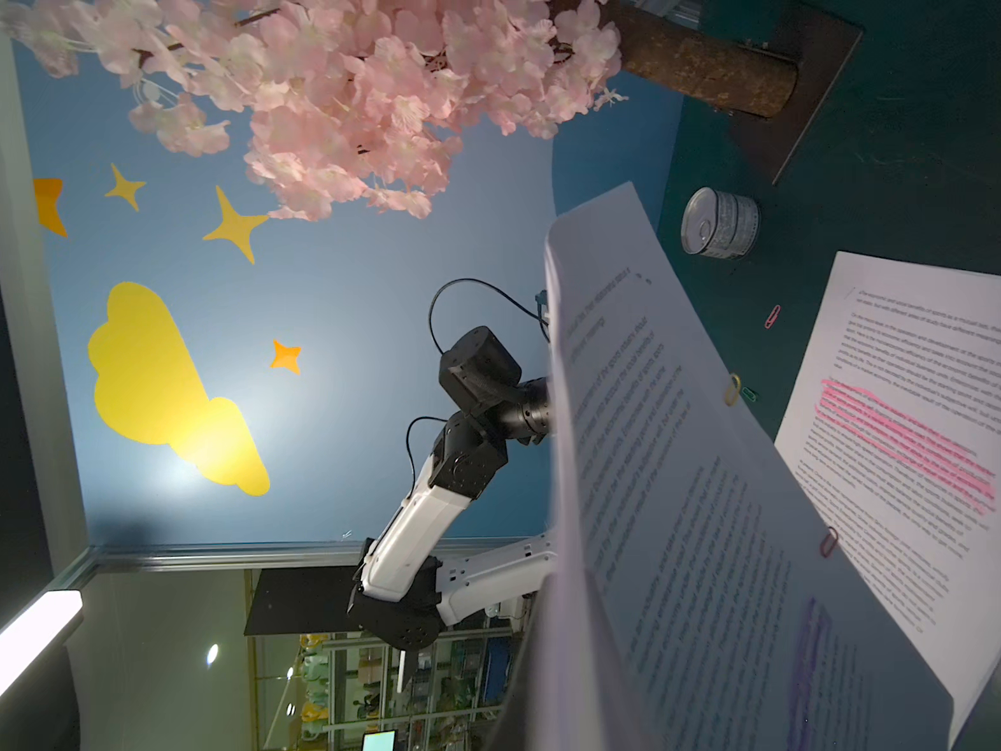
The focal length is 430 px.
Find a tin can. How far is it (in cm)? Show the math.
Position in the image: (721, 216)
Endpoints: (683, 217), (756, 233)
Size in the image = √((756 - 683)² + (233 - 217)²) = 75 px
True size ≈ 9.1 cm
Depth = focal length · true size / size in the image = 430 · 9.1 / 75 = 52.2 cm
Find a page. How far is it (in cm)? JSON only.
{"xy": [976, 386], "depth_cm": 29.4}
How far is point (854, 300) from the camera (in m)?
0.388
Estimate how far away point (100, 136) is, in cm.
61.4
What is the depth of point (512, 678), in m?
0.067
